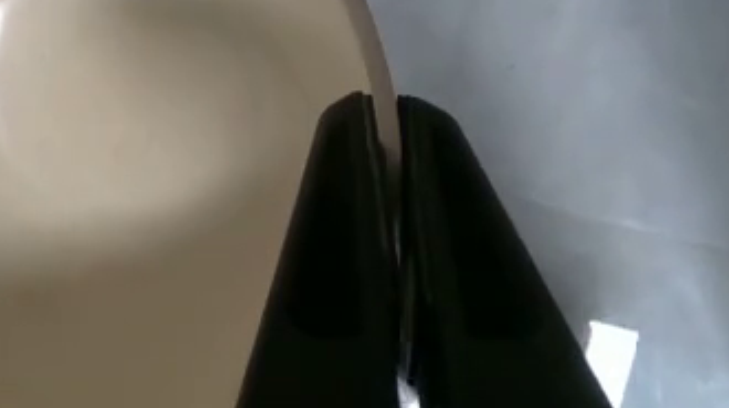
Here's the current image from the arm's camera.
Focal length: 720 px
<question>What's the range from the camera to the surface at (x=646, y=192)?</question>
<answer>633mm</answer>
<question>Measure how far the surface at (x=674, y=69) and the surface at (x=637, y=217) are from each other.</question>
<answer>129mm</answer>
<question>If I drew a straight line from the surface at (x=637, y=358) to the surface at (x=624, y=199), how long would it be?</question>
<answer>144mm</answer>
